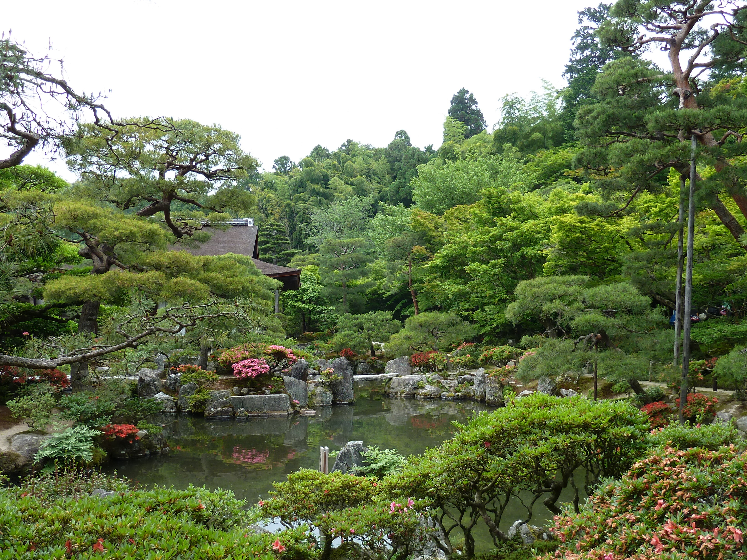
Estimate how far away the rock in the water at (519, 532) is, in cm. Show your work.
Opposite edges: (507, 535), (535, 535)
True size ≈ 23.7 cm
Size in pixels = 535 - 507 = 28 px
Focal length ≈ 490 px
Distance = focal length × true size / size in pixels = 490 × 23.7 / 28 = 414.8 cm
